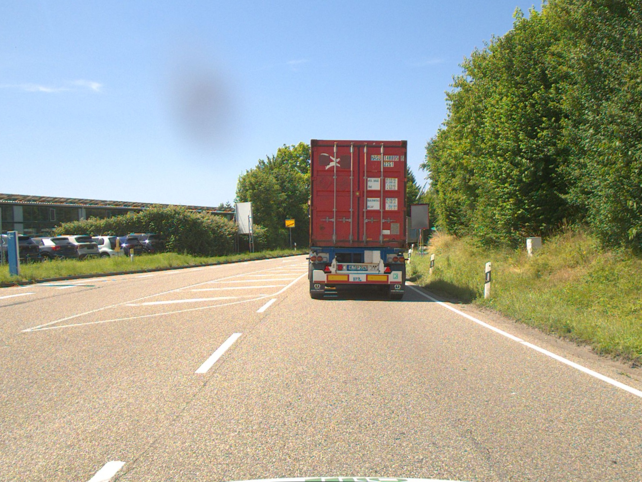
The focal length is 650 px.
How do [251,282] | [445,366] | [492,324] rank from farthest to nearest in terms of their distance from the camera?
[251,282] → [492,324] → [445,366]

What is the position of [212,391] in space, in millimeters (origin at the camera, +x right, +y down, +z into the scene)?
(-1095, 1444, 6560)

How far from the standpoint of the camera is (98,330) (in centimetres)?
1078

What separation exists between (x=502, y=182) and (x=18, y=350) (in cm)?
1888

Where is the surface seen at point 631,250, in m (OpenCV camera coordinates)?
(7.73, 0.21, 16.14)

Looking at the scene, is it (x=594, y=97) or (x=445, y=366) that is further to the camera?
(x=594, y=97)

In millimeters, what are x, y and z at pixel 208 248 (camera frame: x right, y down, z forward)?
(-7582, 506, 43522)

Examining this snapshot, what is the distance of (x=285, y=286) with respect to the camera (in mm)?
21030

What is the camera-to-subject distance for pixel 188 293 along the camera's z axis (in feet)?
58.8

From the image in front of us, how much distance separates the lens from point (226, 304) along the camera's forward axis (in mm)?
15118

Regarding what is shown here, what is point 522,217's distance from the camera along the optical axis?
76.3 feet

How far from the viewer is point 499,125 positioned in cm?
2345

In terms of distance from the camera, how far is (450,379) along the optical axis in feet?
23.7

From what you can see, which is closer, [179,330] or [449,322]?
[179,330]

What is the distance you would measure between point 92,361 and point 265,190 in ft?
177

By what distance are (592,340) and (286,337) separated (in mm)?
4660

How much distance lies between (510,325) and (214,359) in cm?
650

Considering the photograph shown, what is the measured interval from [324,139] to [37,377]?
9835mm

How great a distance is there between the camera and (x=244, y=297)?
16961 millimetres

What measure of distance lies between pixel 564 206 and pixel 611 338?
13.2 metres

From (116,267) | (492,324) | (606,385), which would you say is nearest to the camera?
(606,385)

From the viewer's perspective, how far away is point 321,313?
1360cm

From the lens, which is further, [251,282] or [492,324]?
[251,282]
